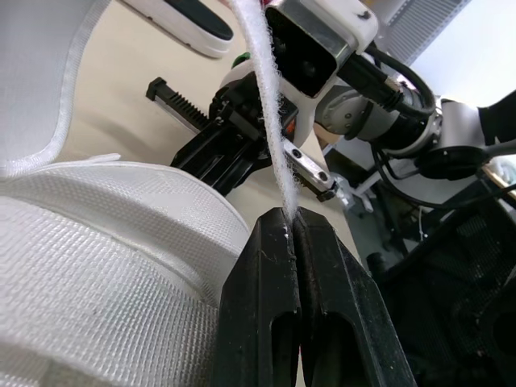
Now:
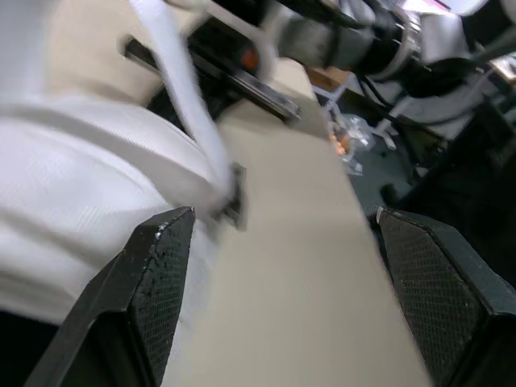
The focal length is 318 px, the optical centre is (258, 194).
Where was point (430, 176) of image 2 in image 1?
[420, 251]
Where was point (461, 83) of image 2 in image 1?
[474, 172]
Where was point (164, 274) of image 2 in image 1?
on the gripper
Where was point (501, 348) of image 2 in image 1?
on the gripper
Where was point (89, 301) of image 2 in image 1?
on the gripper
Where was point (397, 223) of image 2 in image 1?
on the gripper
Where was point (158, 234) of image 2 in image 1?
on the gripper
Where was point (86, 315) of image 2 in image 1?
on the gripper
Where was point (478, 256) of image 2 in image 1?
on the gripper
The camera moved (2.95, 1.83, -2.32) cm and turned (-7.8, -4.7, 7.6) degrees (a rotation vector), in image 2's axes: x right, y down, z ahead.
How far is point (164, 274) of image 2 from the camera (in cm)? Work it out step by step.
Match in image 1: it moves with the camera, so can't triangulate
Depth by eye ≈ 7.3 cm
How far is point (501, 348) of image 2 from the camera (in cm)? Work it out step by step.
Match in image 1: it moves with the camera, so can't triangulate
Depth by eye ≈ 5.6 cm
